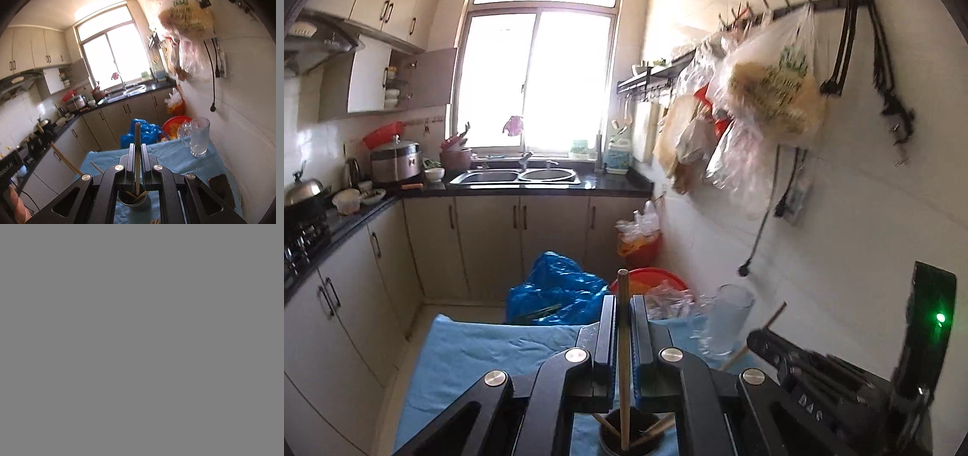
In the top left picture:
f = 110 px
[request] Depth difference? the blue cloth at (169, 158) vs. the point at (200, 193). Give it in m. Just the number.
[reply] 0.38
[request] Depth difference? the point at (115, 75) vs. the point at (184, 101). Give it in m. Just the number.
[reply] 0.47
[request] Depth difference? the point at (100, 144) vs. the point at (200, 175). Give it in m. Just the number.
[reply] 1.47
